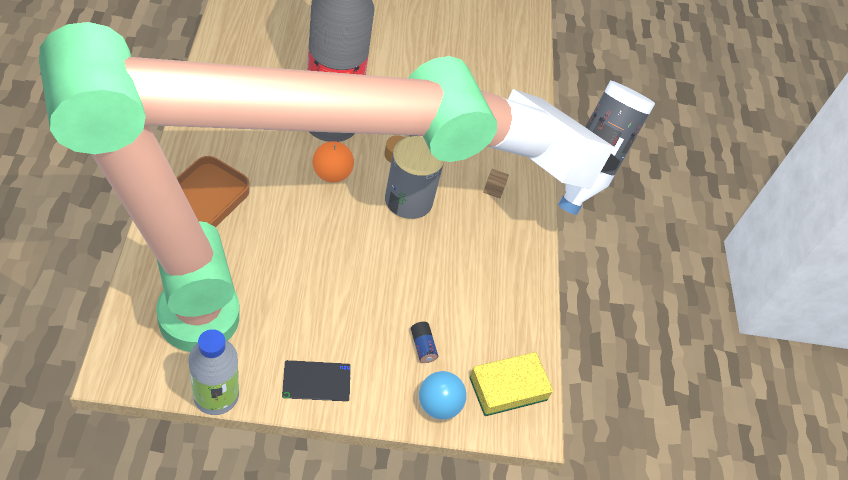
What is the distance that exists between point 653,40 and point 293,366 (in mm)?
2061

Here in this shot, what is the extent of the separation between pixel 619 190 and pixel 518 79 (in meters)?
0.95

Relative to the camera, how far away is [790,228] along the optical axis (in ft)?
6.52

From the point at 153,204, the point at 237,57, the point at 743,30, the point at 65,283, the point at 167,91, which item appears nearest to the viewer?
the point at 167,91

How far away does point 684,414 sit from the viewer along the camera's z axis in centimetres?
200.7

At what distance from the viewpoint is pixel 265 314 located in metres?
1.17

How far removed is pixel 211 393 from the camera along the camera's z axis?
1029mm

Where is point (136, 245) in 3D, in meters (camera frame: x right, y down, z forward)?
(-0.398, 0.008, 1.205)

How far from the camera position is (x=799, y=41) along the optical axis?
2915 millimetres

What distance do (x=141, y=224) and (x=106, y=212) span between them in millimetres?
1256

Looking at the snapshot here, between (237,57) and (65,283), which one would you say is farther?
(65,283)

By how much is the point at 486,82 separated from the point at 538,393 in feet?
1.99

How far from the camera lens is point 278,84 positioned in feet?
2.76

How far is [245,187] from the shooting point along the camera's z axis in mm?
1289

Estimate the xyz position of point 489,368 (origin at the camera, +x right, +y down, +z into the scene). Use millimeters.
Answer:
(86, 169, 1142)

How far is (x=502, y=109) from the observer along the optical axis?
0.99m

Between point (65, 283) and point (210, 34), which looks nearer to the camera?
point (210, 34)
